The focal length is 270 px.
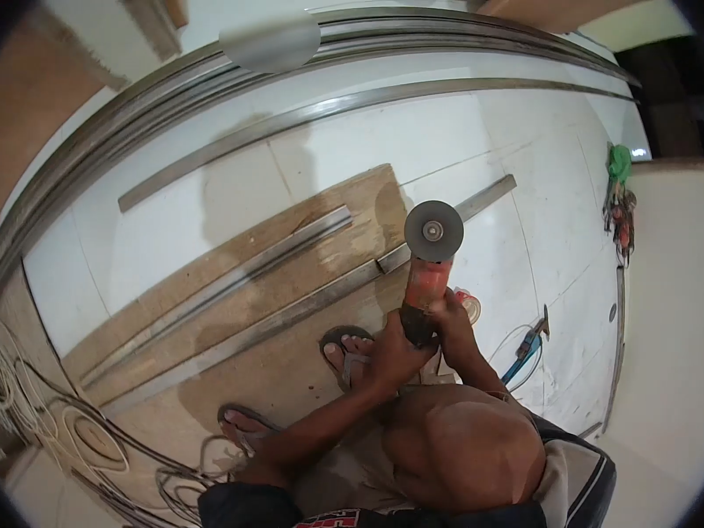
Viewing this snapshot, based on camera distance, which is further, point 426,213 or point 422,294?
point 422,294

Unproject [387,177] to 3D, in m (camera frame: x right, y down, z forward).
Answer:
(0.070, -0.171, 0.511)

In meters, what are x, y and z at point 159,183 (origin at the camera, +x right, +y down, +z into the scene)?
(-0.370, -0.154, 0.407)

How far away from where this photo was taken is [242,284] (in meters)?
0.467

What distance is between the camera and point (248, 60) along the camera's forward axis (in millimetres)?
352

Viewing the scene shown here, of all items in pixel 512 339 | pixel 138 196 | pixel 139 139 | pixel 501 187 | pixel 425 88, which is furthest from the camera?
pixel 512 339

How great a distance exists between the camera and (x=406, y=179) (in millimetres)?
526

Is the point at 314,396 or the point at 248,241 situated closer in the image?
the point at 248,241

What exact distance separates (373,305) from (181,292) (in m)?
0.386

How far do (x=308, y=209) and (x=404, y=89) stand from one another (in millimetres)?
349

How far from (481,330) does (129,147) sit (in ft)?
2.871

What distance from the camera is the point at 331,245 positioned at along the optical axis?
1.642ft

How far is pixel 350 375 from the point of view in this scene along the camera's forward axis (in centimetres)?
49.9

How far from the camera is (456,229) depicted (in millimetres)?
357

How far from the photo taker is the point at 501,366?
66.1 centimetres

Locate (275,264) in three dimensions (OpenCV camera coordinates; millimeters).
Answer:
(-138, 0, 476)

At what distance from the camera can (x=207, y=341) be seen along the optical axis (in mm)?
465

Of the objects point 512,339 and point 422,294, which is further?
point 512,339

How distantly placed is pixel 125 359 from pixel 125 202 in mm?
340

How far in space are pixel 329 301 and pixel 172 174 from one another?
1.299 feet

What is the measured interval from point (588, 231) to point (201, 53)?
3.977 feet

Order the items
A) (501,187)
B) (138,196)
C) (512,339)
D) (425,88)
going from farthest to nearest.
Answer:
(512,339) → (501,187) → (425,88) → (138,196)

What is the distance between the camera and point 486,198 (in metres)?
0.573
